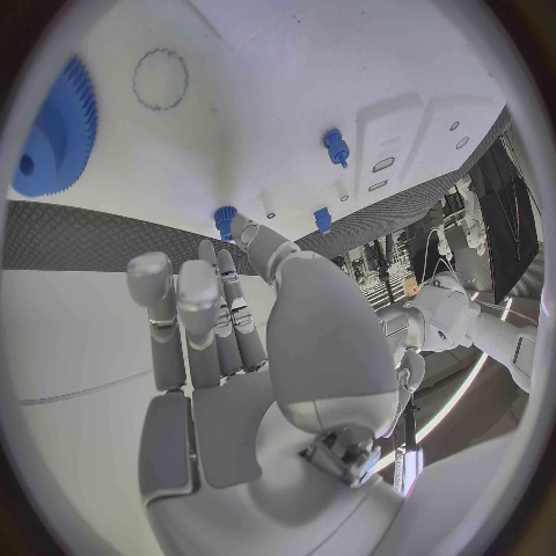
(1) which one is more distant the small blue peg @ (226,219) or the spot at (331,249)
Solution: The spot at (331,249)
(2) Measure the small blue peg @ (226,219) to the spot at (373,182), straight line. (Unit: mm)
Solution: 156 millimeters
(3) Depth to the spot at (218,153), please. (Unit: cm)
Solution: 7.9 centimeters
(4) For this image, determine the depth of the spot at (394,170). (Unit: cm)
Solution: 12.3 centimeters
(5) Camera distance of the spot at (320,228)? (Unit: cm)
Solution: 19.0 centimeters
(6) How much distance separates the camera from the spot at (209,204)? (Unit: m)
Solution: 0.119 meters
